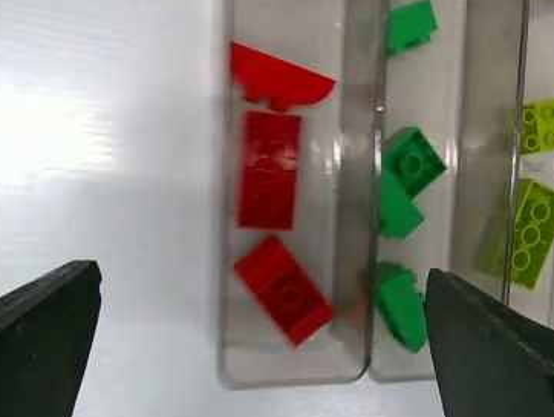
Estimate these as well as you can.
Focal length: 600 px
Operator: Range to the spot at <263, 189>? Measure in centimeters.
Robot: 32.5 centimeters.
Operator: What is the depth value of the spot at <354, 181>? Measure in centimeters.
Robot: 33.1 centimeters.
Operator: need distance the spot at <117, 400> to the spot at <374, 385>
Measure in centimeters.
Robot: 15.8 centimeters.
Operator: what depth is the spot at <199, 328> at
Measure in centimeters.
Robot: 35.0 centimeters.
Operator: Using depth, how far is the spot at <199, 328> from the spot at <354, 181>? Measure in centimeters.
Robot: 12.3 centimeters.
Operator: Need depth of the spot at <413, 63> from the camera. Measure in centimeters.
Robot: 36.3 centimeters.
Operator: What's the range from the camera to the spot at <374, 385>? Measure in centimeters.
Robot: 38.0 centimeters.
